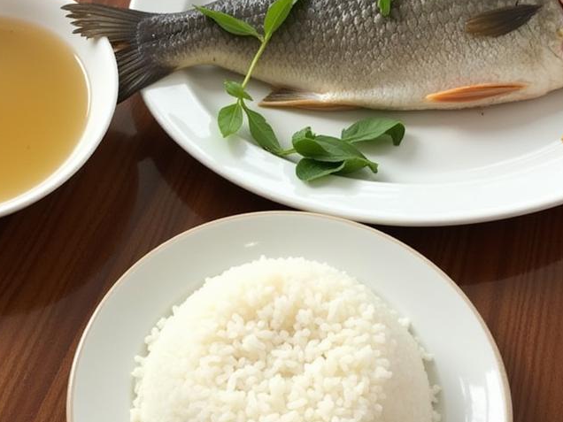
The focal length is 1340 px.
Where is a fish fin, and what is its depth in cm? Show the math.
Location: (122, 42)
Edge pixels: (86, 2), (157, 80)
Size in the image = sqrt((157 - 86)^2 + (80 - 2)^2) = 105 px
Real size ≈ 5.7 cm
Depth = focal length * real size / size in the image = 1340 * 5.7 / 105 = 72.7 cm
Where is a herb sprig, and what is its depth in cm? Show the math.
Location: (303, 139)
Edge pixels: (204, 6), (350, 173)
Size in the image = sqrt((350 - 204)^2 + (173 - 6)^2) = 222 px
Real size ≈ 11.6 cm
Depth = focal length * real size / size in the image = 1340 * 11.6 / 222 = 70.0 cm
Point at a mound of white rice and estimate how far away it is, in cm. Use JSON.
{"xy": [283, 408], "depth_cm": 57.9}
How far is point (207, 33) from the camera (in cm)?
73.8
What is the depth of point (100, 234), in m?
0.694
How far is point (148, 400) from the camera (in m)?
0.601
